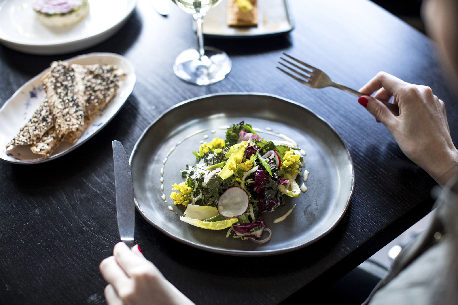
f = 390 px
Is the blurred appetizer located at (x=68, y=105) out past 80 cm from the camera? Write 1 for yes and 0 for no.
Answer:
0
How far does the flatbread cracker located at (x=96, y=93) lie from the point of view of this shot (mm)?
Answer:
498 mm
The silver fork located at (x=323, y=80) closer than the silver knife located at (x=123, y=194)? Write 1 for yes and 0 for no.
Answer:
0
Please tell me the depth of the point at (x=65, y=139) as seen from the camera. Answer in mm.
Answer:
467 mm
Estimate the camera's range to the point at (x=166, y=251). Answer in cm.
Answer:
38.8 cm
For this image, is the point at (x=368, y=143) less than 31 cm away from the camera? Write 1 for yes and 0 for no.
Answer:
0
